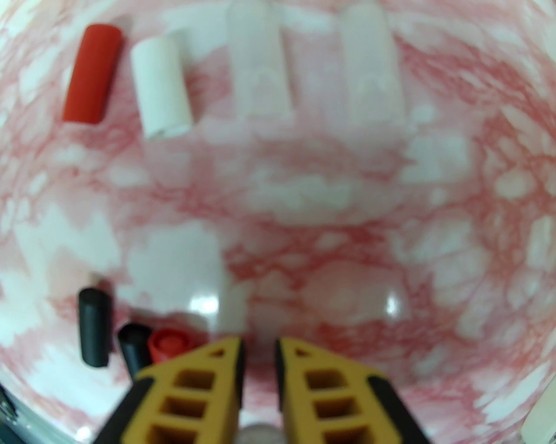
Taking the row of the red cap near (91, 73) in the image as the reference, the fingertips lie below it.
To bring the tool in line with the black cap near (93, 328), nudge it left.
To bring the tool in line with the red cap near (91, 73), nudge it left.
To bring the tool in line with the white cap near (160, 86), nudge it left.
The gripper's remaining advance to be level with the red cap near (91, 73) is 3.5 cm.
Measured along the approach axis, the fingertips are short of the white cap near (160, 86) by 2.4 cm.
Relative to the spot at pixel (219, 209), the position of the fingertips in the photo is lower.
